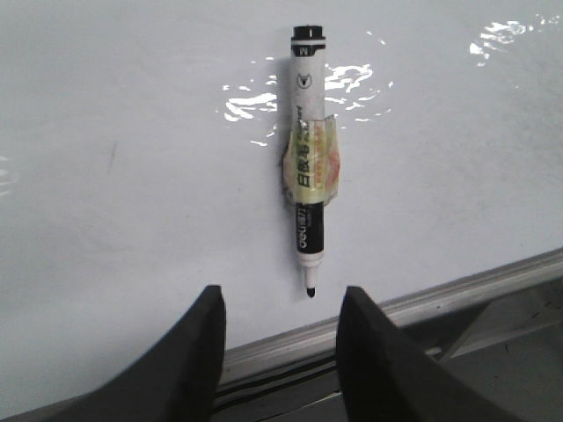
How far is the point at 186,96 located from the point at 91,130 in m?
0.047

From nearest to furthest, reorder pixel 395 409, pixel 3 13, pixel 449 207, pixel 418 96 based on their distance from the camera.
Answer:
pixel 395 409 → pixel 3 13 → pixel 418 96 → pixel 449 207

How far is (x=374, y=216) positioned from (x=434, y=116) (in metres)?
0.062

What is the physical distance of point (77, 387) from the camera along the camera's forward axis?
0.238 meters

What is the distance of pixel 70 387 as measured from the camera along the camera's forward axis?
0.238 meters

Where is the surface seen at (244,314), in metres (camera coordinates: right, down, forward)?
(-0.021, 0.068, 0.245)

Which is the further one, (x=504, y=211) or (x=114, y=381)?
(x=504, y=211)

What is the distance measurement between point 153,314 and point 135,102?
0.367 ft

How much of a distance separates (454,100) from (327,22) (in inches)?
3.16

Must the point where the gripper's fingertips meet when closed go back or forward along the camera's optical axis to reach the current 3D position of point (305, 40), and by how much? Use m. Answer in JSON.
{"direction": "forward", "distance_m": 0.063}

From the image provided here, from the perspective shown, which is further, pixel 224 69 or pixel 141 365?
pixel 224 69

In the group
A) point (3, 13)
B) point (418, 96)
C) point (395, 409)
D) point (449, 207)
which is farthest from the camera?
point (449, 207)

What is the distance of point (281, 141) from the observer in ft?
0.724

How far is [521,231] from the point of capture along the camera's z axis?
266 millimetres

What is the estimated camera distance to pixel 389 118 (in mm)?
228

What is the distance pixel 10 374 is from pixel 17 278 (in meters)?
0.056

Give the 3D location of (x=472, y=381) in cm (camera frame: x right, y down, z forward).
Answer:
(44.4, 43.7, 101.9)

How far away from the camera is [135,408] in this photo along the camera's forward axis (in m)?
0.063

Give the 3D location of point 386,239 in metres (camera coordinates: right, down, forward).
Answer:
(0.060, 0.026, 0.248)

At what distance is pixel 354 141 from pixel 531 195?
0.390 ft

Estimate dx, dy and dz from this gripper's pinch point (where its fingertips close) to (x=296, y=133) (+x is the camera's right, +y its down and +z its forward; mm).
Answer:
(7, -61, 82)

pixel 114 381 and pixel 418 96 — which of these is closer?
pixel 114 381

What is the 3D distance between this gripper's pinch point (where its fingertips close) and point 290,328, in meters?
0.144

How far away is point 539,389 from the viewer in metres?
0.999

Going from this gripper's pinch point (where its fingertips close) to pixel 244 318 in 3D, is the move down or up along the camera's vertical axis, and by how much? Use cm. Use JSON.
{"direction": "down", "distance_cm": 3.8}

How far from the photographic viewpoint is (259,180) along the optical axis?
0.224 m

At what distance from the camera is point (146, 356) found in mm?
79
